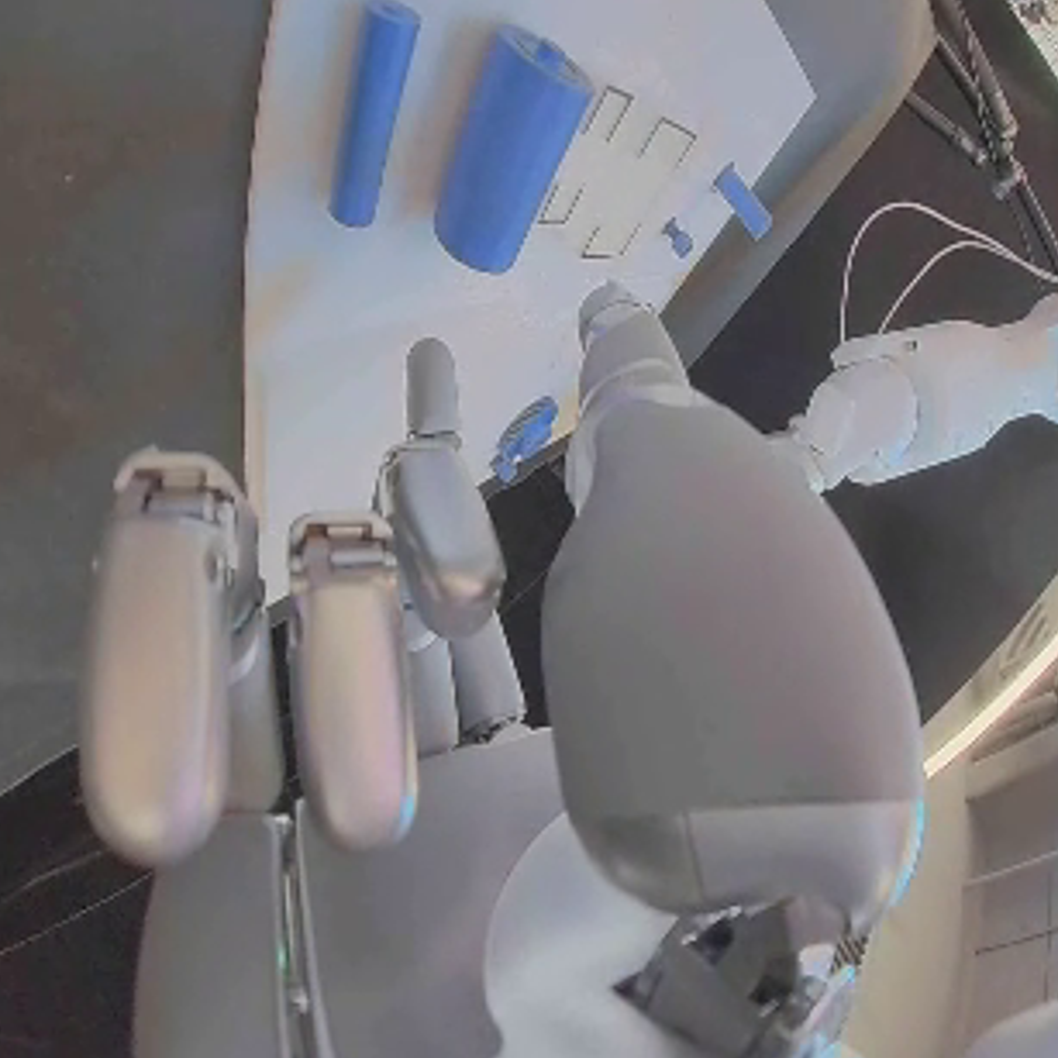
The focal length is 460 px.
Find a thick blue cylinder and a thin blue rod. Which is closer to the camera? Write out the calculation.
Thick blue cylinder: at (508, 149), depth: about 12.5 cm
Thin blue rod: at (370, 108), depth: about 9.7 cm
Compare the depths: 9.7 < 12.5
Closer to the camera: thin blue rod
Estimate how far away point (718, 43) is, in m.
0.176
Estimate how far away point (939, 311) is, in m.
0.548
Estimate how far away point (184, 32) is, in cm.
6.6
